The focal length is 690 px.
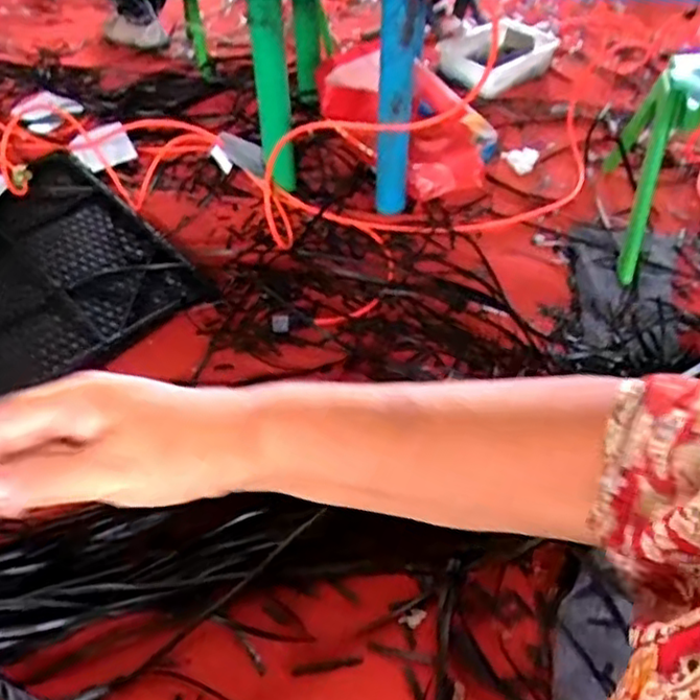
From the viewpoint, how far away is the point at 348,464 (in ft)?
1.097

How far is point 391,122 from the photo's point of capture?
3.907 feet

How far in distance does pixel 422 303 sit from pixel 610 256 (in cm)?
37.0

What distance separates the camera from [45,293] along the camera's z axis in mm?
1185

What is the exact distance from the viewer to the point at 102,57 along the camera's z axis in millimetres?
1870

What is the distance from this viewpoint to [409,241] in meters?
1.254

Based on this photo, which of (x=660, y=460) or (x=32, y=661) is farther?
(x=32, y=661)

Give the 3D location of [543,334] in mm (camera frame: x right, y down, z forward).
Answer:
(312, -24, 1114)

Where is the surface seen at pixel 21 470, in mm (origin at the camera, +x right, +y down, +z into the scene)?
(-137, 50, 290)

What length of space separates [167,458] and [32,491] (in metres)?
0.056

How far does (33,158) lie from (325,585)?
1161 millimetres

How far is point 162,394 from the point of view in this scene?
30.8 cm

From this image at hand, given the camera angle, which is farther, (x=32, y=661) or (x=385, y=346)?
(x=385, y=346)

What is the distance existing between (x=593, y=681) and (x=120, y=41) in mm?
1794

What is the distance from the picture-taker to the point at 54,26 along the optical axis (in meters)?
1.932

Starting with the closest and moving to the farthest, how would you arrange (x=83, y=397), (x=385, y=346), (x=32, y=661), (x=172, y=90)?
(x=83, y=397) → (x=32, y=661) → (x=385, y=346) → (x=172, y=90)

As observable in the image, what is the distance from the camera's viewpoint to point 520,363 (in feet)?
3.642

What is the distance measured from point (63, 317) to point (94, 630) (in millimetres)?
537

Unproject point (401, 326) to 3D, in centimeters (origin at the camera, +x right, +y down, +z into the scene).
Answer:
(8.5, -3.9, 114.4)

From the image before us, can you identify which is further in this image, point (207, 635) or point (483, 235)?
point (483, 235)

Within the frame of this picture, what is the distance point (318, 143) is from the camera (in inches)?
56.65

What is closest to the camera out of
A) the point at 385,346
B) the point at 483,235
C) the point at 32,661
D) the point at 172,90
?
the point at 32,661

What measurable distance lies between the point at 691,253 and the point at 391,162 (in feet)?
1.852
